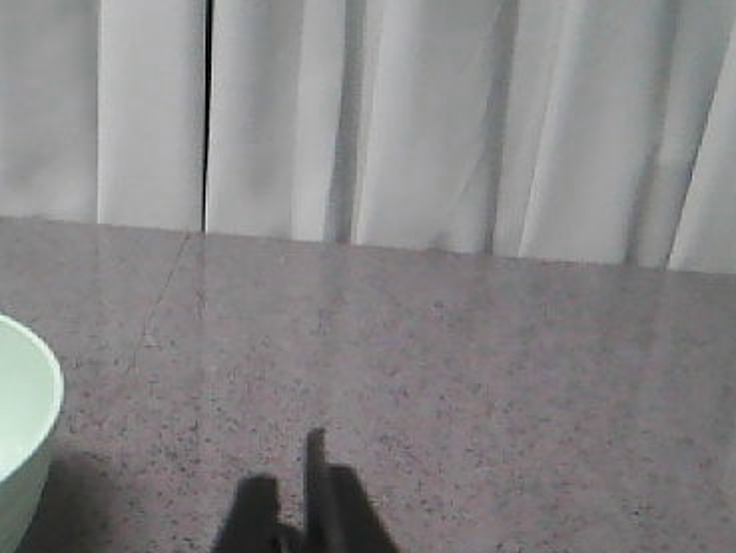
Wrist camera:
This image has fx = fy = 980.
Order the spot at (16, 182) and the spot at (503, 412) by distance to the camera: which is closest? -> I'd say the spot at (503, 412).
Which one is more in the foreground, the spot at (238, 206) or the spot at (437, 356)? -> The nearer one is the spot at (437, 356).
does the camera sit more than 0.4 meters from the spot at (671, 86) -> Yep.
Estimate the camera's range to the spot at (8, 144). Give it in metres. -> 0.789 meters from the camera.
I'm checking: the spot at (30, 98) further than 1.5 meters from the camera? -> Nope.
